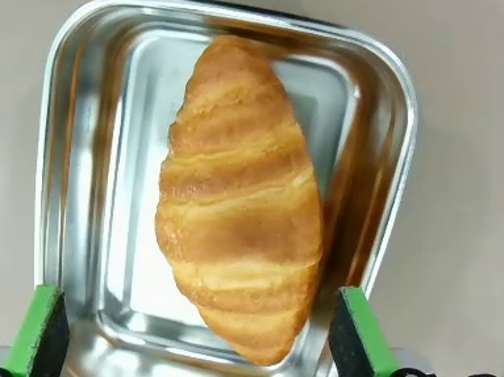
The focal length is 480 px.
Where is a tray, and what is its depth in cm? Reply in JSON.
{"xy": [146, 371], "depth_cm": 22.6}
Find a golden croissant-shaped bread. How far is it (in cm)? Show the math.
Position in the image: (237, 221)
Opposite edges: (159, 200), (320, 200)
Size in pixels = 320 - 159 = 161 px
True size ~ 6.1 cm
Depth = focal length * true size / size in pixels = 480 * 6.1 / 161 = 18.2 cm
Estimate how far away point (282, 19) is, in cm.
14.3
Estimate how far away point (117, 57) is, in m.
0.200
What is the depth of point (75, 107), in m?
0.181
